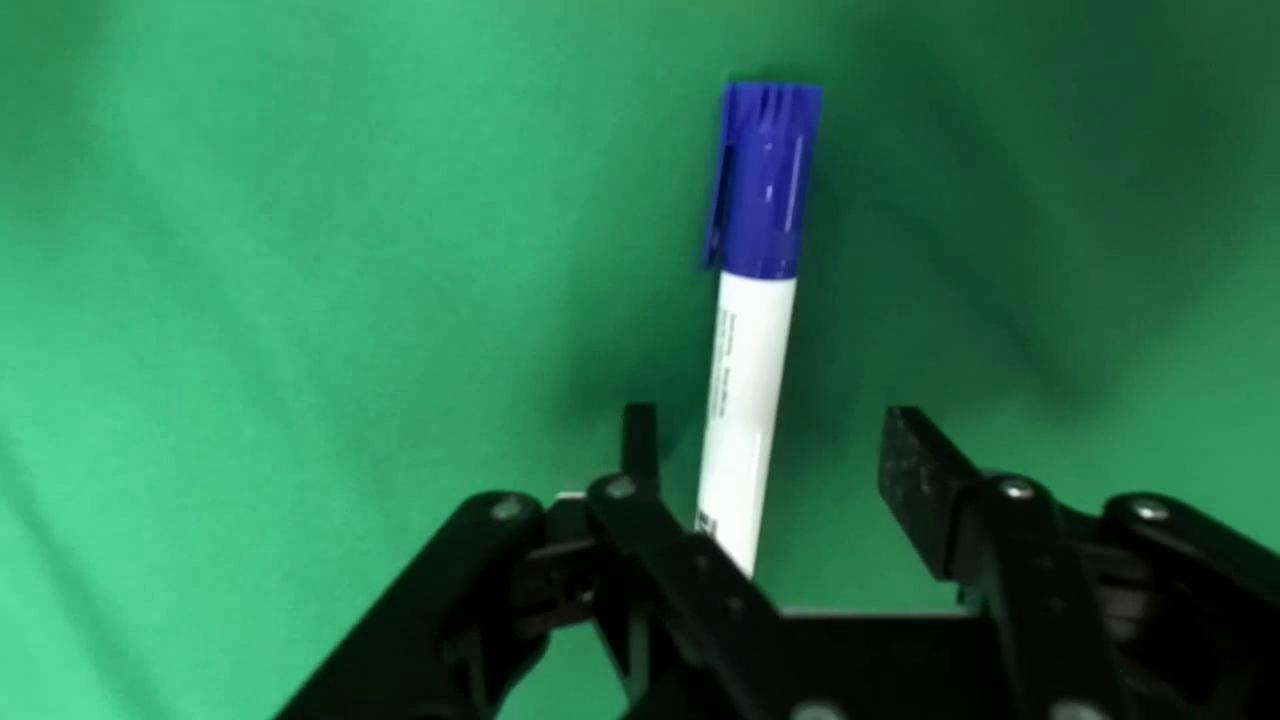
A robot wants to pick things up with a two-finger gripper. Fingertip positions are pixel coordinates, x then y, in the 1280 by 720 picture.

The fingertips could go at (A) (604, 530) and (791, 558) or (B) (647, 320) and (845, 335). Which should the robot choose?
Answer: B

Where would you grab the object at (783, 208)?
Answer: [[663, 329], [830, 338]]

